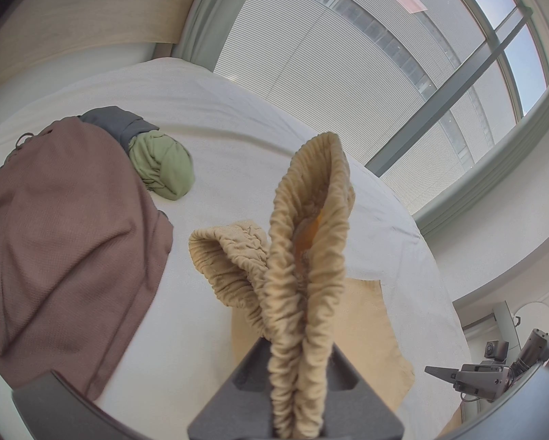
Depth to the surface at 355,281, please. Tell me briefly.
Somewhere near 13in.

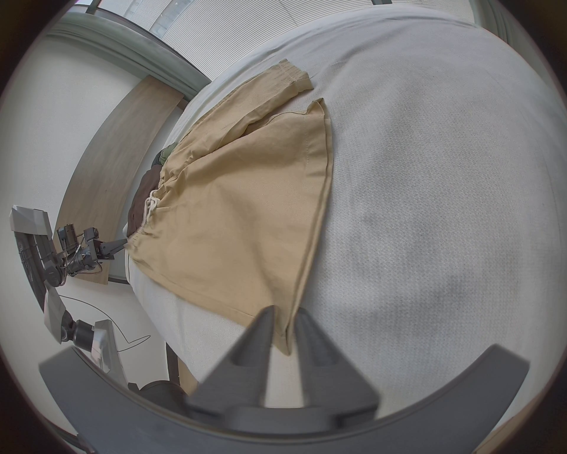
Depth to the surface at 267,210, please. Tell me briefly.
Somewhere near 5in.

